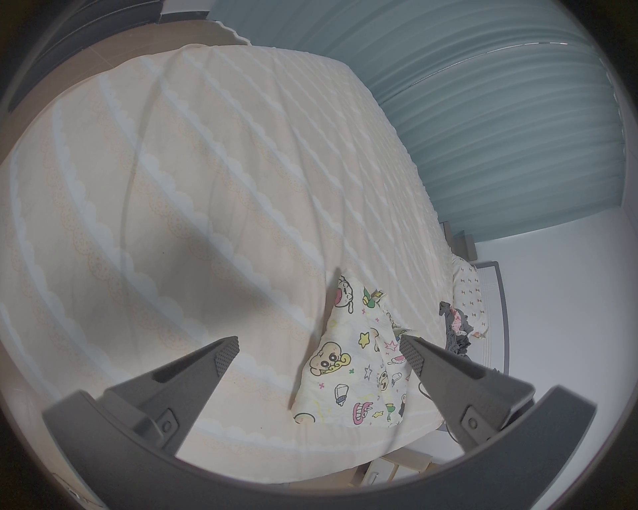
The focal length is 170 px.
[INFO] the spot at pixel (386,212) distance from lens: 43.9 centimetres
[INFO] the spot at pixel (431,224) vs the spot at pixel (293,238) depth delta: 66.9 centimetres
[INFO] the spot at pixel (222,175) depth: 16.8 centimetres
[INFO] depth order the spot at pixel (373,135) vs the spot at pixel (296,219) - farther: the spot at pixel (373,135)
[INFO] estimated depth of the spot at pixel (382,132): 65.1 centimetres
